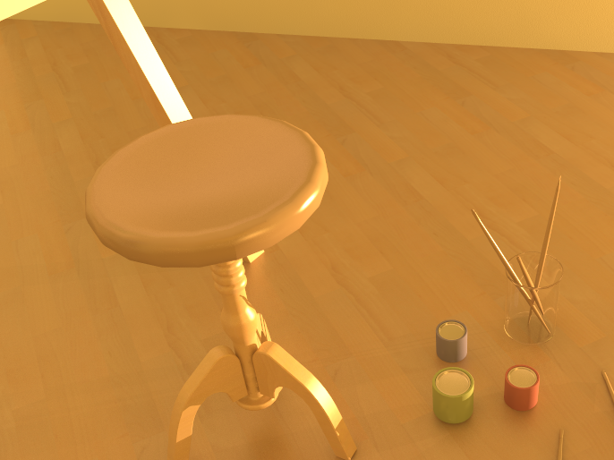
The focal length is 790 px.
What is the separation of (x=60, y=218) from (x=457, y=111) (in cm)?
115

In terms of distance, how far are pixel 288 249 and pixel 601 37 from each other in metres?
1.31

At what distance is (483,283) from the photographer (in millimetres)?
1695

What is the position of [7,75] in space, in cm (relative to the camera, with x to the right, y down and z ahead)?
(-107, -55, 290)

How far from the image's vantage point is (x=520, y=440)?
4.44 ft

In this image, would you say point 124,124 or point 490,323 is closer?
point 490,323

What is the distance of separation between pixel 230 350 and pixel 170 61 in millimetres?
1732

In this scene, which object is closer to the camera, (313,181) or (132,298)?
(313,181)

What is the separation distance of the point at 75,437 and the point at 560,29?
6.24 ft

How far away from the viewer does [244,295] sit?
127cm

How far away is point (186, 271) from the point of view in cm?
185

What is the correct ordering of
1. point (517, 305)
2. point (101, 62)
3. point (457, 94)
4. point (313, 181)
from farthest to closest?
point (101, 62) > point (457, 94) > point (517, 305) > point (313, 181)

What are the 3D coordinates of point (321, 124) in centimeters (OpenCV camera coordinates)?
(4, -31, 234)

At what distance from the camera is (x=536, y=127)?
7.17 ft

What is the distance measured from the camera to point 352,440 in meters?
1.37

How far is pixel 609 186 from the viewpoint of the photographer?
193 centimetres

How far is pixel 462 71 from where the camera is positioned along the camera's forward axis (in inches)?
98.9

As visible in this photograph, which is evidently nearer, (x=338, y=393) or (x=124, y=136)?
(x=338, y=393)

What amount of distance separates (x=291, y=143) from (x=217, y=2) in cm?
192

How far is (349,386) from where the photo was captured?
150cm

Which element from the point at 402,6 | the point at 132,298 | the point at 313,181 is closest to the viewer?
the point at 313,181

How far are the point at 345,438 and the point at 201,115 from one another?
1388mm

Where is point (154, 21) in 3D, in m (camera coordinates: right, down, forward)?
(-0.58, -0.80, 3.09)
